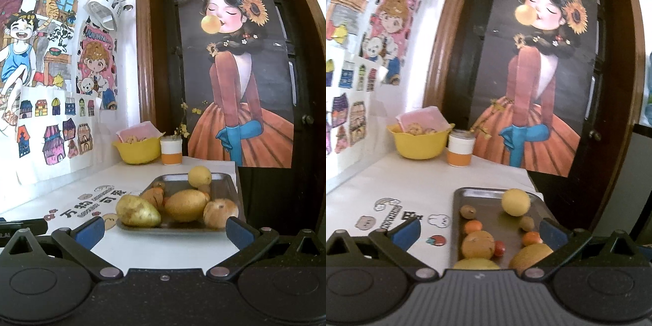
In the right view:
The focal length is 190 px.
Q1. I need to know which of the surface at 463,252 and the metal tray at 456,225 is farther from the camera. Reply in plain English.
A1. Of the surface at 463,252 and the metal tray at 456,225, the one farther from the camera is the metal tray at 456,225.

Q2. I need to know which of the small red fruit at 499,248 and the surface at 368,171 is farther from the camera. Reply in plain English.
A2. Of the small red fruit at 499,248 and the surface at 368,171, the one farther from the camera is the surface at 368,171.

